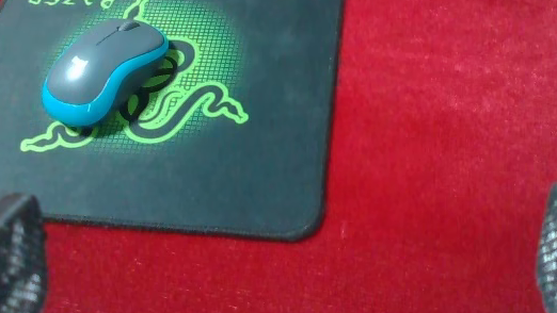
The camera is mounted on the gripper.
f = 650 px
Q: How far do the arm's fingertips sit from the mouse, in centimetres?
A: 30.9
